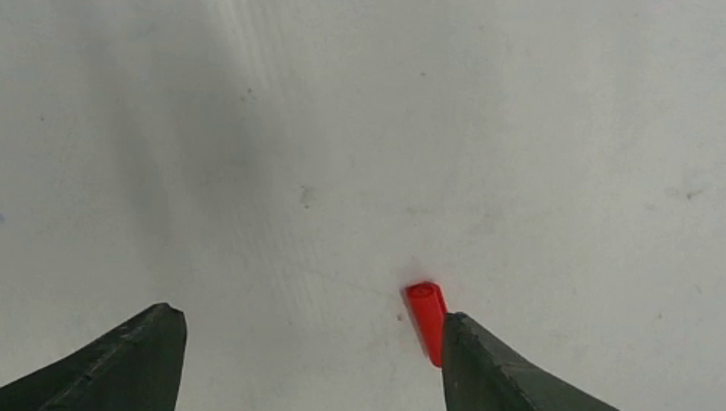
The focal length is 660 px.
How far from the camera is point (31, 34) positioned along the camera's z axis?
6.99 inches

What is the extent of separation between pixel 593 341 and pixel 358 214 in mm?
154

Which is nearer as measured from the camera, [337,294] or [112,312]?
[112,312]

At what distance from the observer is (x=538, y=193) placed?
27.1cm

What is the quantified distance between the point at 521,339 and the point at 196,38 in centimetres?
19.7

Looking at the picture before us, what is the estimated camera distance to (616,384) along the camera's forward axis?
0.345 m

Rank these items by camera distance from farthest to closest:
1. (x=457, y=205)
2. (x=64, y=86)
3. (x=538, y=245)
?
(x=538, y=245), (x=457, y=205), (x=64, y=86)

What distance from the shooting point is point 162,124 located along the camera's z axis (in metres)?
0.201

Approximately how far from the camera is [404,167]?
24.1 centimetres

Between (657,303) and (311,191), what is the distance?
0.650ft

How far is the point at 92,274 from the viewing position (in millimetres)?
212

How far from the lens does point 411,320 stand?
27.3cm

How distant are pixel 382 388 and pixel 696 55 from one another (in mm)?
186

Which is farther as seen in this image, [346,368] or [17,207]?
[346,368]

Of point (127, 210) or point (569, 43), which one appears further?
point (569, 43)

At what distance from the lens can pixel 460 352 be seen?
0.122 metres

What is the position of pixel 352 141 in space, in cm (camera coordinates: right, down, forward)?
(-0.4, -2.2, 22.9)

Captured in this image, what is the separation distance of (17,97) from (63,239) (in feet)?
0.151

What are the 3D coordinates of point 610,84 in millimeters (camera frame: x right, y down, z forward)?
(95, -46, 261)

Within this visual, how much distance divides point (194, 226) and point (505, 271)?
0.133 metres

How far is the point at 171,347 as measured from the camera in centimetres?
14.1

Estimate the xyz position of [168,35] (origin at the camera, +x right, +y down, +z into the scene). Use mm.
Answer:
(-56, -49, 192)

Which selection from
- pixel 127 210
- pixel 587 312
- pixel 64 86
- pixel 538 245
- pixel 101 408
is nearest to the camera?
pixel 101 408
